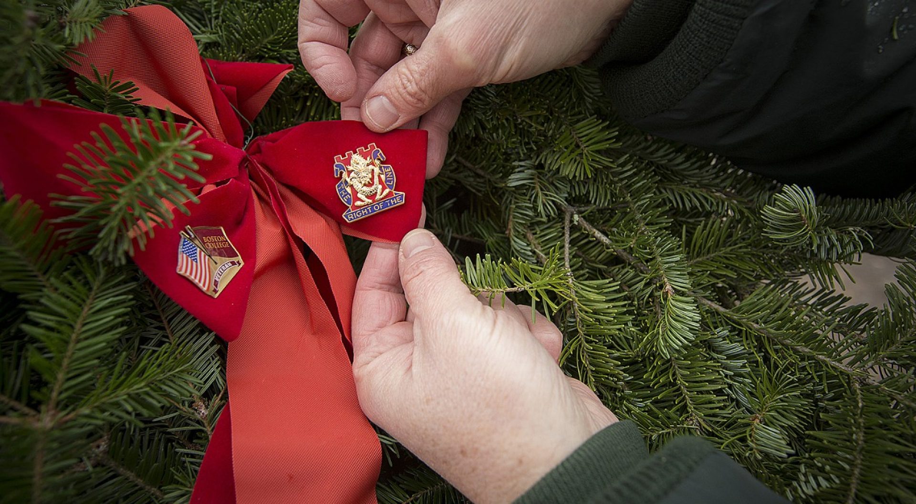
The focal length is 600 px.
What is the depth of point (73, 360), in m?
0.179
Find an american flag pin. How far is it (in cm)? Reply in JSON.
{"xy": [207, 258], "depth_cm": 21.2}
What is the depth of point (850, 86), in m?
0.239
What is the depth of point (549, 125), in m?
0.275
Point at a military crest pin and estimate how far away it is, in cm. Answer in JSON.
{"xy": [366, 183], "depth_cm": 25.2}
